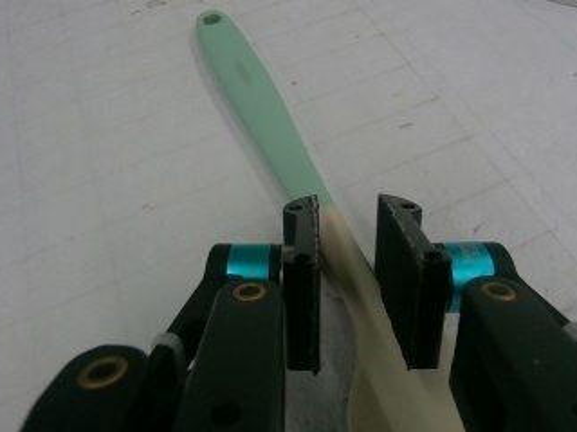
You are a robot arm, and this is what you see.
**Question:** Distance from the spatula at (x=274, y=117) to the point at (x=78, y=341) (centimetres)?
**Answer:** about 8.8 centimetres

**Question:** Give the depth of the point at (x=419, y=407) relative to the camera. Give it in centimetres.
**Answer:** about 7.9 centimetres

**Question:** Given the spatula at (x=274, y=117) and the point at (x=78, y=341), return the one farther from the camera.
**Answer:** the spatula at (x=274, y=117)

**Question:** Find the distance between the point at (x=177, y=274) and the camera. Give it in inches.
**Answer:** about 4.4 inches

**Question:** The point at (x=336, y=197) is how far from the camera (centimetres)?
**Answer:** about 12.0 centimetres

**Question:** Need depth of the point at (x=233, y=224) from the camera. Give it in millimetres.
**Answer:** about 119 millimetres

